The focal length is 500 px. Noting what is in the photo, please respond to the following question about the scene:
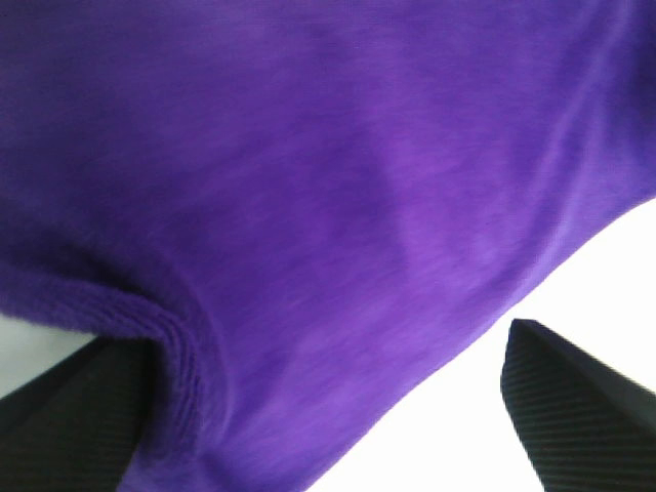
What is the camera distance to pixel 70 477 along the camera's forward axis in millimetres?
87

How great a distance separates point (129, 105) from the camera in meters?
0.102

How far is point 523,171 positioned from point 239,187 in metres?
0.108

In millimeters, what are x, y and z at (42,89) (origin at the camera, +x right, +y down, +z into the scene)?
(-52, -25, 94)

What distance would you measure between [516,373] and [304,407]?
5.7cm

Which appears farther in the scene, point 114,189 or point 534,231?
point 534,231

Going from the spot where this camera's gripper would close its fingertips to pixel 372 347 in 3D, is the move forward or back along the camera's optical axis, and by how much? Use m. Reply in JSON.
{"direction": "forward", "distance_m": 0.031}

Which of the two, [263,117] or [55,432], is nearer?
[55,432]

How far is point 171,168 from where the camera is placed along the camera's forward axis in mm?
109

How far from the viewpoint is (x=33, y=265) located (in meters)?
0.098

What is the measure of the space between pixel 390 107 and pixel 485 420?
0.403ft

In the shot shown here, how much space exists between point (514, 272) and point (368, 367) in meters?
0.067

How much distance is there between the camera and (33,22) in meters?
0.091

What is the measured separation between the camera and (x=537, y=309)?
0.648 feet

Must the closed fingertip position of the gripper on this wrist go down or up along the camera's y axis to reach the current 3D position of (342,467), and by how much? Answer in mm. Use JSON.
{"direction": "down", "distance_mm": 42}

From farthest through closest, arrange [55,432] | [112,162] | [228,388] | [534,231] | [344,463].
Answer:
[534,231], [344,463], [228,388], [112,162], [55,432]

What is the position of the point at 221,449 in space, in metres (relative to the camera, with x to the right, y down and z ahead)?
(-0.026, 0.057, 0.128)

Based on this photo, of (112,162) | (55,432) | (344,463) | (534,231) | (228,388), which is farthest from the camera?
(534,231)

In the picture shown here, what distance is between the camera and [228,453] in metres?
0.129

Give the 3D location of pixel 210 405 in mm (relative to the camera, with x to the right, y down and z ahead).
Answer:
(-27, 43, 120)

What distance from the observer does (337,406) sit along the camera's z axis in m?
0.148

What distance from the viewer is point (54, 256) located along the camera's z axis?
0.099 meters

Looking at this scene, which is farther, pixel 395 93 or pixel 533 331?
pixel 395 93

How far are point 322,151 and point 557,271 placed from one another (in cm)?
12.1

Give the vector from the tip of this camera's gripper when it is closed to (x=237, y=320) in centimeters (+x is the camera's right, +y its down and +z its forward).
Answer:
(-2.2, -0.8, 0.3)

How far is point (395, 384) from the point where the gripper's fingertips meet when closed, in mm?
49
